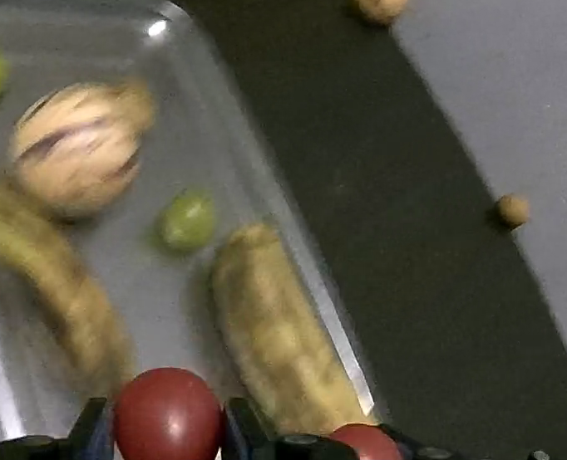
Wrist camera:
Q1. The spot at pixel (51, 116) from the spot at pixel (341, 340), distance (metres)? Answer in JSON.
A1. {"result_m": 0.163}

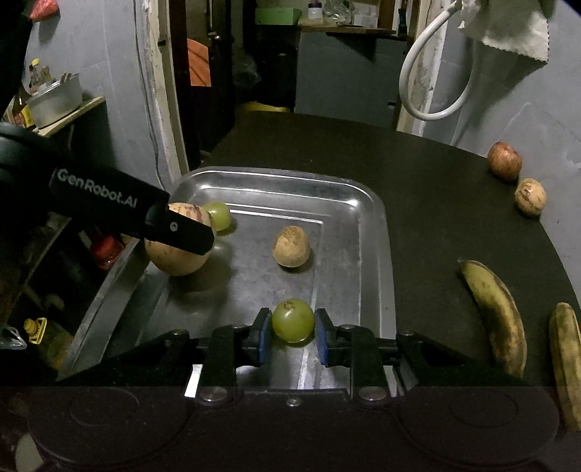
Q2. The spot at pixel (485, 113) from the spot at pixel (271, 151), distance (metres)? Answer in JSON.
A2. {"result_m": 0.488}

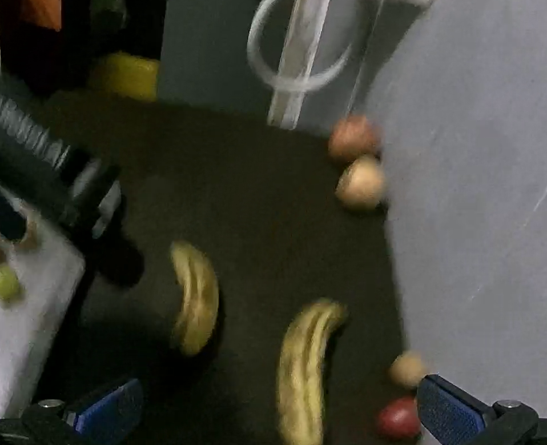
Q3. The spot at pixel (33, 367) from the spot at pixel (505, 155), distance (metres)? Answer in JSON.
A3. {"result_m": 0.345}

